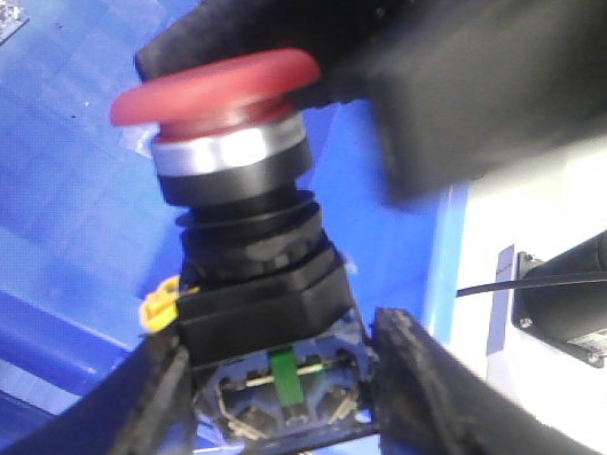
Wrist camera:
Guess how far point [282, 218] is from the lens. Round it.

Around 11cm

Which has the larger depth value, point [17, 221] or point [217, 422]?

Point [17, 221]

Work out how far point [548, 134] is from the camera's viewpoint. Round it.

Around 11cm

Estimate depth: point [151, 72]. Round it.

Around 13cm

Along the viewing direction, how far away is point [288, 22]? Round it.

Around 13cm

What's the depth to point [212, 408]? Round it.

Around 11cm

